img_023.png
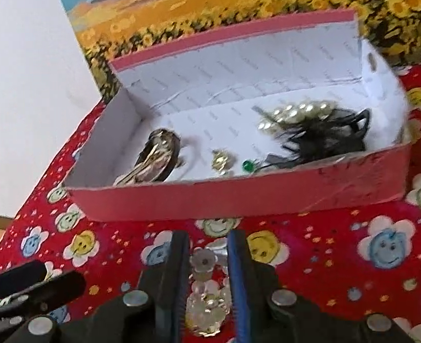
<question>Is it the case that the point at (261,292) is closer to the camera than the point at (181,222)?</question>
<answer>yes</answer>
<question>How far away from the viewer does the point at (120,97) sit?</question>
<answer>approx. 14.1 inches</answer>
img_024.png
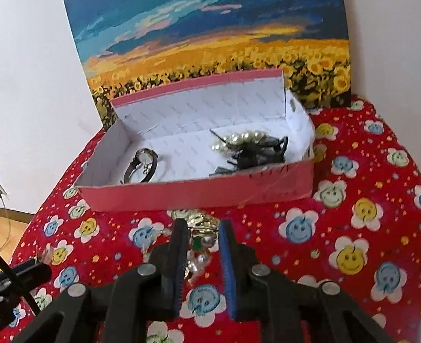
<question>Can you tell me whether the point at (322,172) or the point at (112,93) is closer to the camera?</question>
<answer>the point at (322,172)</answer>
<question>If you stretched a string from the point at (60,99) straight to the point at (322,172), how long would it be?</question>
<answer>approx. 23.6 inches</answer>
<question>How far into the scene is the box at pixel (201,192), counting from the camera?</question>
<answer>approx. 9.1 inches</answer>
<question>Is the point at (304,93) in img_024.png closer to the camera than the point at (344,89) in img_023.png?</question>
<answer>no</answer>
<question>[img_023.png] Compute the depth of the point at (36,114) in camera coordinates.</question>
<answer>approx. 24.4 inches</answer>
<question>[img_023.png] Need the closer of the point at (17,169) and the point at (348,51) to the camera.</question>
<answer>the point at (348,51)</answer>
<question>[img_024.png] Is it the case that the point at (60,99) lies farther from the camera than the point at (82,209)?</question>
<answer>yes</answer>
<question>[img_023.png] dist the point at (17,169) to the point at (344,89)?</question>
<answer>approx. 34.9 inches</answer>
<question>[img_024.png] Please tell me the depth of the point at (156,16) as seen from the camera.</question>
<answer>approx. 12.5 inches</answer>
